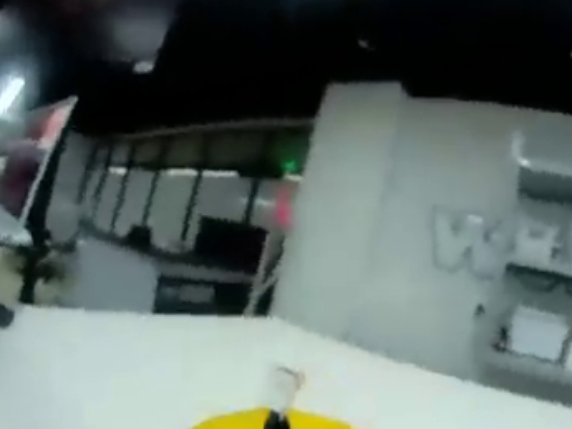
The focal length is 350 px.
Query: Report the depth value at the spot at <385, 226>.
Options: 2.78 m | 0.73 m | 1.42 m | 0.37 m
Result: 2.78 m
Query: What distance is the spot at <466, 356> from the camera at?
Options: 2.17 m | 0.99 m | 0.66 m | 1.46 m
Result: 2.17 m
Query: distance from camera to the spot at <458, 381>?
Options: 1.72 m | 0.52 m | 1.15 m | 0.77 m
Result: 0.77 m
